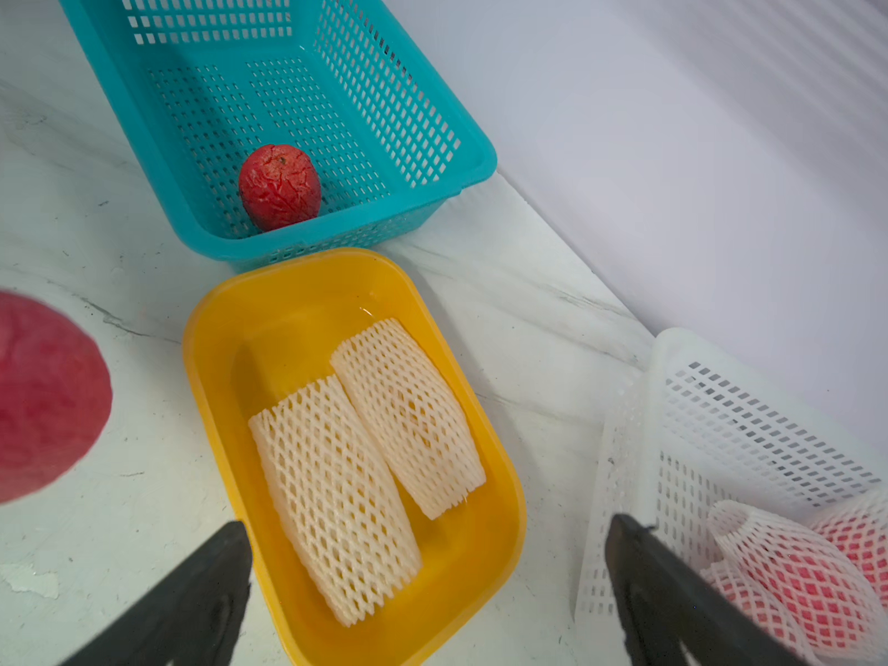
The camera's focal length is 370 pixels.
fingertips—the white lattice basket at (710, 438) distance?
About 37.8 centimetres from the white lattice basket at (710, 438).
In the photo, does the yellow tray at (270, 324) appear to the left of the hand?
yes
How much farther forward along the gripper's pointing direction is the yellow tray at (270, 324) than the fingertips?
Something like 21.3 centimetres.
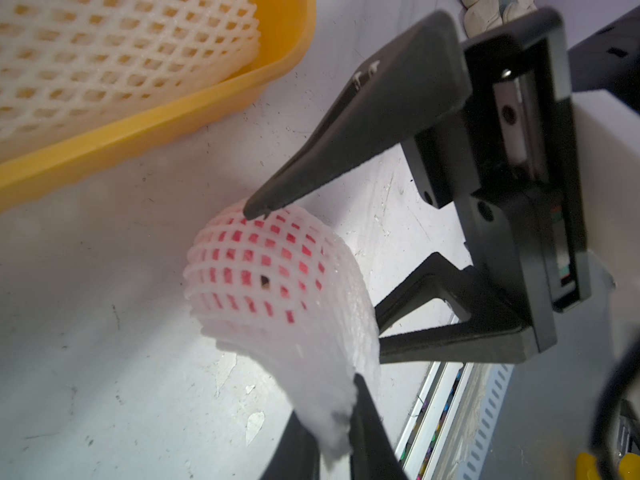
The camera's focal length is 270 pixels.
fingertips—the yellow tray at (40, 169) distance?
About 12.0 centimetres from the yellow tray at (40, 169).
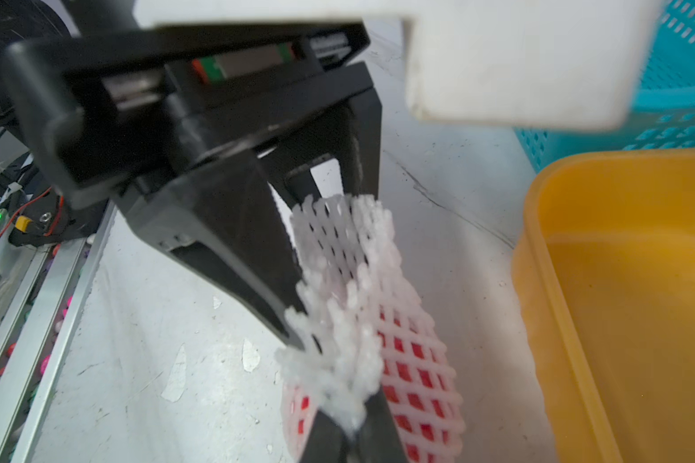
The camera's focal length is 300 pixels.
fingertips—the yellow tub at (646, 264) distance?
About 21.6 centimetres from the yellow tub at (646, 264).
